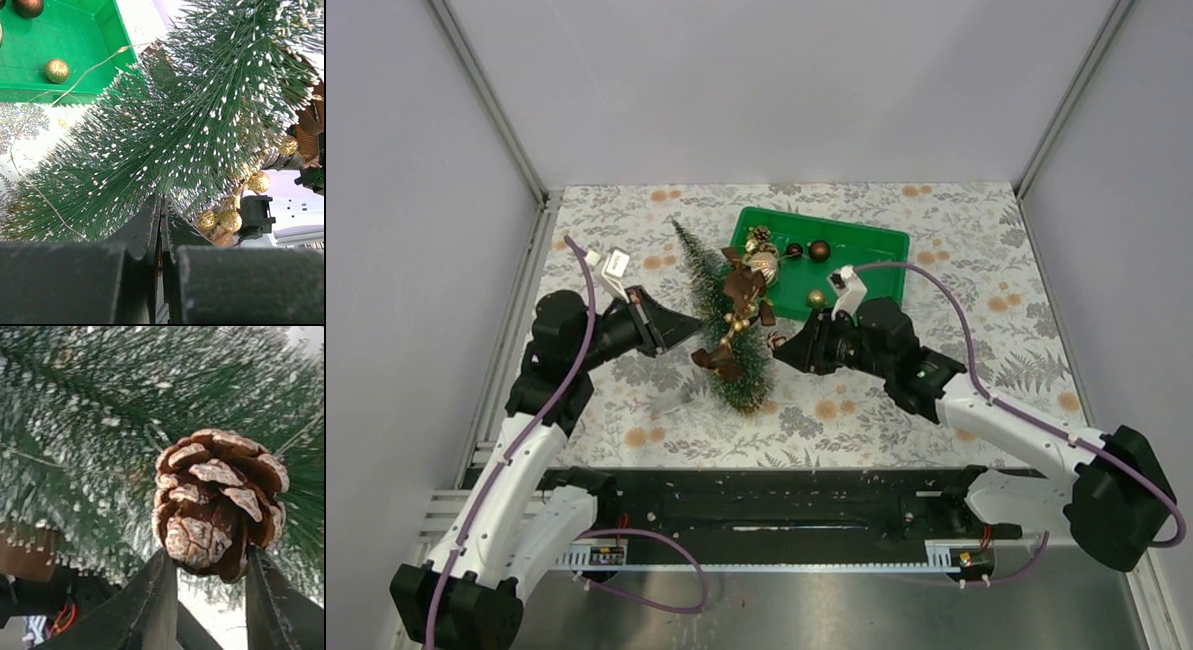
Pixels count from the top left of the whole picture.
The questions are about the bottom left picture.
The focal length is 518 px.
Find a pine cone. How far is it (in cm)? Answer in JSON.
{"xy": [216, 503], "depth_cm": 13.2}
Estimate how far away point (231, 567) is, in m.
0.13
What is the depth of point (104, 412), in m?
0.16
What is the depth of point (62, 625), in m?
0.51
